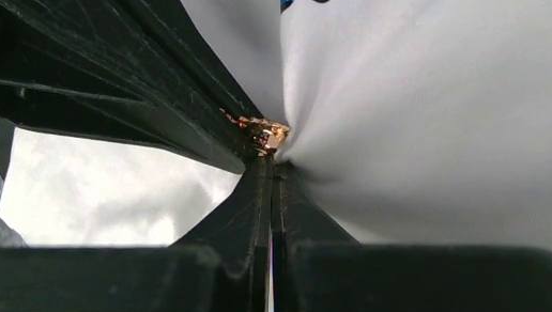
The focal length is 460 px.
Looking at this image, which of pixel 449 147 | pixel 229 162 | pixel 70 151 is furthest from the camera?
pixel 70 151

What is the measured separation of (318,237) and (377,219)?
0.050m

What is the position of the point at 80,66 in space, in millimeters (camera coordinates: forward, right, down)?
(129, -55, -25)

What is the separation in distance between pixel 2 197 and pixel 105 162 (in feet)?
0.362

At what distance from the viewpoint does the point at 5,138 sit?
30.7 centimetres

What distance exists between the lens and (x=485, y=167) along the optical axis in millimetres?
114

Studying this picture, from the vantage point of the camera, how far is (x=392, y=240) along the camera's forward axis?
0.430 ft

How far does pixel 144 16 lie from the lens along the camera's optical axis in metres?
0.119

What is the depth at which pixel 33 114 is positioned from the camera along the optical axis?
145mm

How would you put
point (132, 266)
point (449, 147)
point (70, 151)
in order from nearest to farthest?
point (132, 266), point (449, 147), point (70, 151)

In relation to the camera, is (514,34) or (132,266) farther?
(514,34)

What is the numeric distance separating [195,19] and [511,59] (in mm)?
121

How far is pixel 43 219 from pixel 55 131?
0.478 feet

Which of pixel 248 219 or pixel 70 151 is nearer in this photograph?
pixel 248 219

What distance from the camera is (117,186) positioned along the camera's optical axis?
0.229m

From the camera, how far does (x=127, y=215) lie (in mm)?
222

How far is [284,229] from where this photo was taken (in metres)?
0.091

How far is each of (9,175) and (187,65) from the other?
0.729ft

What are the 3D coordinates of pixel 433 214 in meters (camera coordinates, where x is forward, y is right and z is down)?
(0.124, 0.042, 0.015)

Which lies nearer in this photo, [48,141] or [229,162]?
[229,162]

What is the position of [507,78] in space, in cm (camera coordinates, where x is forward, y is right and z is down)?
(10.9, 5.6, -1.9)

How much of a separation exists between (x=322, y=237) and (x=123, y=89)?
2.99 inches

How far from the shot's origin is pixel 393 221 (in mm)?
130
